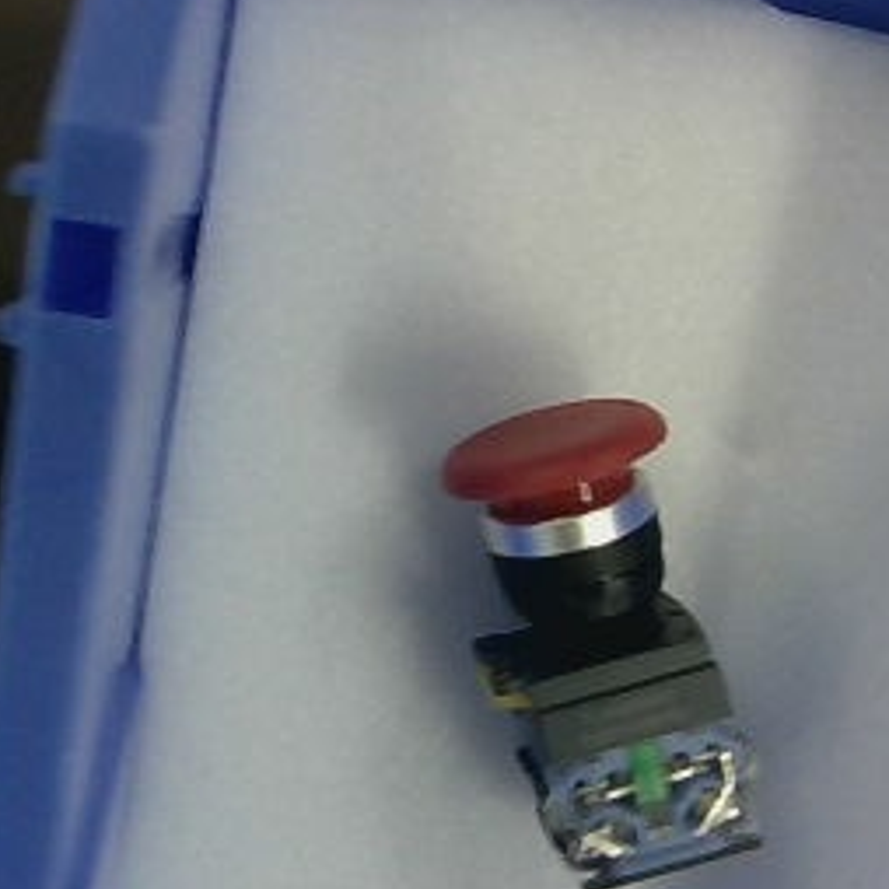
Prompt: What is the true length of the red button @ (544, 463), not its size in pixels? Use a full sentence.
Response: The estimate for the length of the red button @ (544, 463) is 3.6 cm.

Prompt: Report the depth value at the red button @ (544, 463). Use a full sentence.
Response: The red button @ (544, 463) lies at roughly 26.1 cm from the camera.

